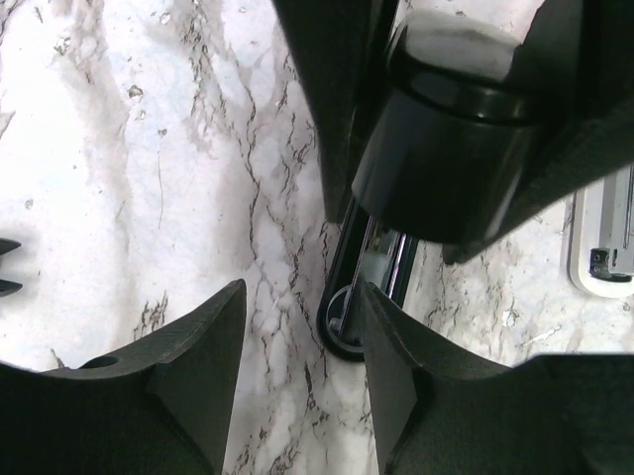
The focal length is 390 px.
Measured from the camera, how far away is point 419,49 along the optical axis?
2.39 inches

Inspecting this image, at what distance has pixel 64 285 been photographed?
18.4cm

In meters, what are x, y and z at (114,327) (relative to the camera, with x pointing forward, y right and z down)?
(0.182, -0.097, 0.040)

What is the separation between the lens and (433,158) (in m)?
0.061

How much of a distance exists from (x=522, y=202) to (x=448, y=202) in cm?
1.5

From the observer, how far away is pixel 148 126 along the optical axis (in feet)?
0.626

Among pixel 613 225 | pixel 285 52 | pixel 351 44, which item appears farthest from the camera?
pixel 285 52

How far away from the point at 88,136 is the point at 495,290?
21.2 cm

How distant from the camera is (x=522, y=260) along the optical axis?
0.185m

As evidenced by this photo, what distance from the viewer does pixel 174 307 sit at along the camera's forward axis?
18.3 cm

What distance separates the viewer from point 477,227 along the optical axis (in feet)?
0.217

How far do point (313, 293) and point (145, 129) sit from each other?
11.6 centimetres

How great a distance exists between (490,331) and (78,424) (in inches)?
6.83

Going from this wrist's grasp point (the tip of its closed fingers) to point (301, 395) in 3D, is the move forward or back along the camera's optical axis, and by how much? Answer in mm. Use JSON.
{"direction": "forward", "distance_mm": 31}

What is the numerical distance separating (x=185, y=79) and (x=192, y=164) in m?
0.044

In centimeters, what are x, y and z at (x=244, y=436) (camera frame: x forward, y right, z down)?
(17.8, -3.5, 9.0)

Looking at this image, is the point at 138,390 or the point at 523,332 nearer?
the point at 138,390

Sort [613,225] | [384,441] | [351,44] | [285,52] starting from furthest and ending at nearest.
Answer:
[285,52] > [613,225] > [384,441] > [351,44]

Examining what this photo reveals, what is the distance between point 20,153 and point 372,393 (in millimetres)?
200

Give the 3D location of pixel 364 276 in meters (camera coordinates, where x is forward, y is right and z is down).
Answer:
(0.155, 0.017, 0.014)

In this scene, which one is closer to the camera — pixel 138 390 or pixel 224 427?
pixel 138 390

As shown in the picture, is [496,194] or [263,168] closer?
[496,194]

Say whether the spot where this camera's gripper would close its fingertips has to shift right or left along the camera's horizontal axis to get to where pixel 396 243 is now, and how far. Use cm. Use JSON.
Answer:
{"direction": "right", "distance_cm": 3.7}

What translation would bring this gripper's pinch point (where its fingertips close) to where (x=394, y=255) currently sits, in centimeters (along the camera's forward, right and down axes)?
(0.5, 3.6, -1.3)

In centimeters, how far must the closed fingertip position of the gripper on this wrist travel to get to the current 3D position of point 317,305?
3.6

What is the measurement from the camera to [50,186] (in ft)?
0.617

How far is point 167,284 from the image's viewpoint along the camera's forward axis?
7.25 inches
